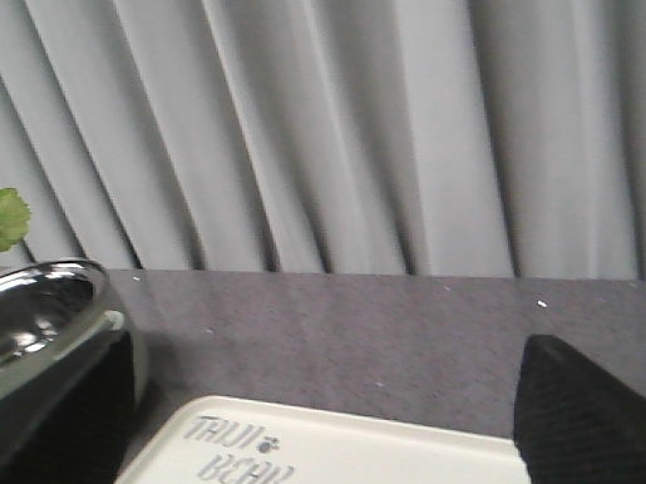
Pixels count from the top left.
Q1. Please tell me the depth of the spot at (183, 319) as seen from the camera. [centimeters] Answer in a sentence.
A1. From the viewpoint of this photo, the spot at (183, 319) is 82cm away.

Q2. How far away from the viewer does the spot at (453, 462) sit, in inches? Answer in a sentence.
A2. In camera coordinates, the spot at (453, 462) has a depth of 19in.

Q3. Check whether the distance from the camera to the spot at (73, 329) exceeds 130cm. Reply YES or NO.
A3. NO

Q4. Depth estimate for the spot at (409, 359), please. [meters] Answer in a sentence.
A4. The depth of the spot at (409, 359) is 0.63m.

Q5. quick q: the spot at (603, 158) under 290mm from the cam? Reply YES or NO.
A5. NO

